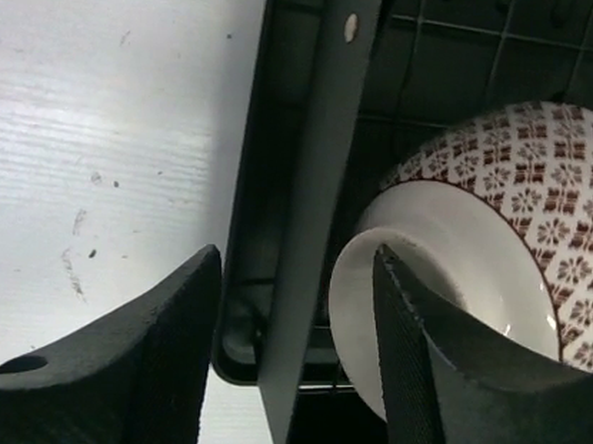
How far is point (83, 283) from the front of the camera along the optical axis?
0.264 meters

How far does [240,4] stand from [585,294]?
17.4 cm

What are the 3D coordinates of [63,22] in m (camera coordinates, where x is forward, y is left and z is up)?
(0.219, 0.092, 0.079)

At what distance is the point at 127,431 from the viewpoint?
8.6 cm

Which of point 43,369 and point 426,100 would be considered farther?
point 426,100

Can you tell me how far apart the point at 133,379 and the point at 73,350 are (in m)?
0.010

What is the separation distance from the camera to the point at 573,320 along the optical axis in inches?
4.98

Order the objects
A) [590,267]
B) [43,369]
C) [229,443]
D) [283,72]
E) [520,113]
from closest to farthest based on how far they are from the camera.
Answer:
[43,369], [590,267], [520,113], [283,72], [229,443]

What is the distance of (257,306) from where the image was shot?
0.815 ft

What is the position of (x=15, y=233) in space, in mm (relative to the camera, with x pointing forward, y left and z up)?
(249, 123, -5)

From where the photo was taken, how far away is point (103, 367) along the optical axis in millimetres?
78

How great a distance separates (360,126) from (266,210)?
0.054m

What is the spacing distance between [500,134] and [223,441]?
238mm

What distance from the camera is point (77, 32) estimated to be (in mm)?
222

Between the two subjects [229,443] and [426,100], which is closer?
[426,100]

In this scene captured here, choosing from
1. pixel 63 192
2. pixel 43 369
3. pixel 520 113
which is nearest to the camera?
pixel 43 369

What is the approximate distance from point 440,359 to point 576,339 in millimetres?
66

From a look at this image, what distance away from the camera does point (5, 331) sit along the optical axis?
0.265 m

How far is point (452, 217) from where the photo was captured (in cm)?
14.4

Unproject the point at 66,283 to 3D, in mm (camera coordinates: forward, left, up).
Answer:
(262, 106, -28)

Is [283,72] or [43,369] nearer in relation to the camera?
[43,369]

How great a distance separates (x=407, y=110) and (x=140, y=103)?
0.115m

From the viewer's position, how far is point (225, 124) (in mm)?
248
